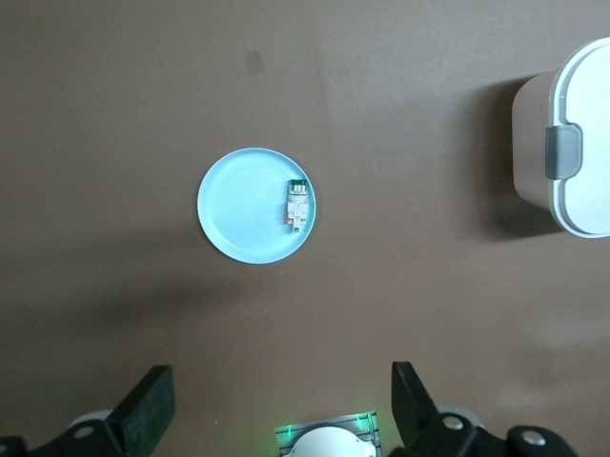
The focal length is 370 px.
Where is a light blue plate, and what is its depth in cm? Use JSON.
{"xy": [242, 199], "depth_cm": 58.7}
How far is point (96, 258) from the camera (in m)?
0.604
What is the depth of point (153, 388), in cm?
13.1
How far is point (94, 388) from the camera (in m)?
0.664
